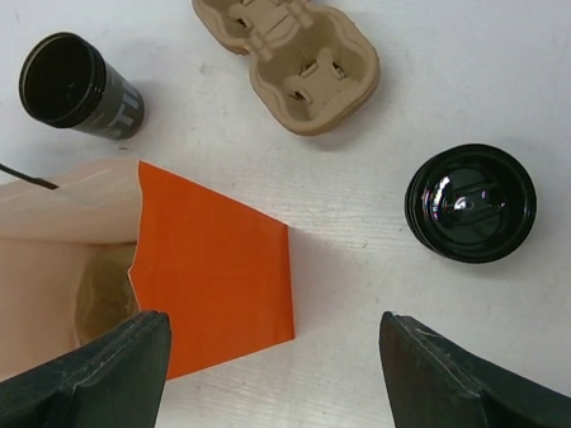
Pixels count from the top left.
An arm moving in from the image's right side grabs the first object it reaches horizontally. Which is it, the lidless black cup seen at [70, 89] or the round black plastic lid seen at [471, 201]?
the round black plastic lid
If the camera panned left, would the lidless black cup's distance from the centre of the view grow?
no
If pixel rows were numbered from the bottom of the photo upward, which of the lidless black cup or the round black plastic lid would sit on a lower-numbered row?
the round black plastic lid
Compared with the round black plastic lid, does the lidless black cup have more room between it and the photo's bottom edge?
yes
